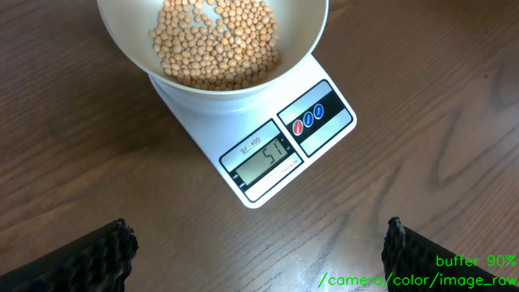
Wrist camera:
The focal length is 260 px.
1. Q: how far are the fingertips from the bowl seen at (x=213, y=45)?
about 19.9 centimeters
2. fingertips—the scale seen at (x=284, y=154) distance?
about 17.2 centimeters
